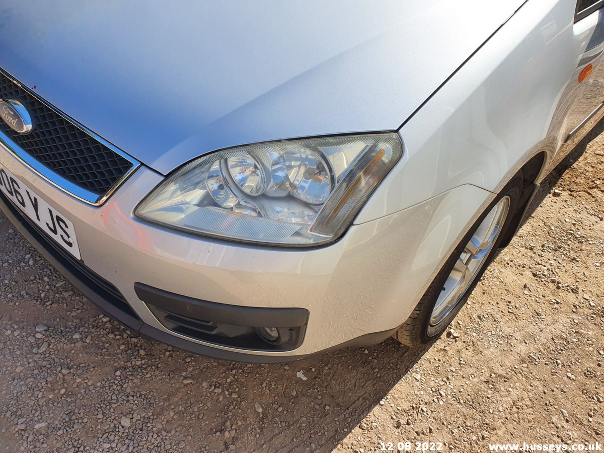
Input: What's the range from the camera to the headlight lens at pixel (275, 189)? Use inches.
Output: 66.8 in
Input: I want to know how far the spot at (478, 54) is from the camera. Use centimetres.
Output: 173.7 cm
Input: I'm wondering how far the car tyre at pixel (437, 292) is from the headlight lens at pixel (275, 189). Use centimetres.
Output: 56.0 cm
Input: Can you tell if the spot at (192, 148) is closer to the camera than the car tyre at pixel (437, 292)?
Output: yes
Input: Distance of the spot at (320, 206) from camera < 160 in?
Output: yes
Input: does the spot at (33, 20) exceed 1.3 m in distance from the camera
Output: yes
